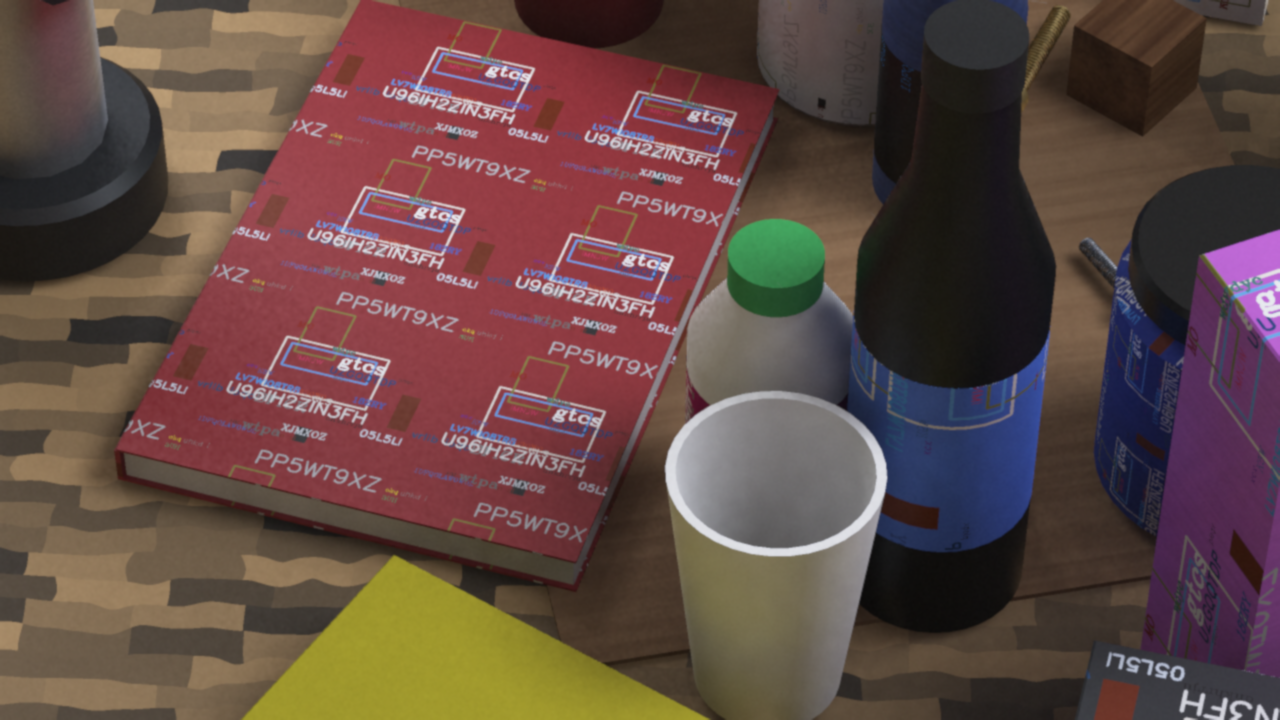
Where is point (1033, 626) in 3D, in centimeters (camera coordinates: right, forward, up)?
(12.7, 130.4, -8.6)

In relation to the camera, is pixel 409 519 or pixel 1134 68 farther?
pixel 1134 68

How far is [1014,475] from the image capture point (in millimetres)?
1258

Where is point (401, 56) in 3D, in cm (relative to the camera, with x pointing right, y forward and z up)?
(-8.6, 146.3, 11.0)

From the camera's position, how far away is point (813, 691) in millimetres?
1262

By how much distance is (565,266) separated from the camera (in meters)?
1.391

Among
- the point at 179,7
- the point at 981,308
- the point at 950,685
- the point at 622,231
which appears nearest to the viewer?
the point at 981,308

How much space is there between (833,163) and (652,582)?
207 mm

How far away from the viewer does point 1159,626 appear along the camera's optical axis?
126.2 cm

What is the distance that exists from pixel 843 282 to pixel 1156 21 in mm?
154

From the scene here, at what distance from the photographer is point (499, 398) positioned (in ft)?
4.423

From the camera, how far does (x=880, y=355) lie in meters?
1.221

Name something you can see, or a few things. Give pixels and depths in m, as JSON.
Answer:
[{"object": "cup", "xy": [772, 598], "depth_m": 1.214}, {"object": "book", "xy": [455, 294], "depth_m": 1.381}]

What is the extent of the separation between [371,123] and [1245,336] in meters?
0.407

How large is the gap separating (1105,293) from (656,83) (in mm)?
180

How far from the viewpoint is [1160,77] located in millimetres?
1445

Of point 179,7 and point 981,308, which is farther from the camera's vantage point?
point 179,7

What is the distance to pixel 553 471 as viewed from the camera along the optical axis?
1326 millimetres
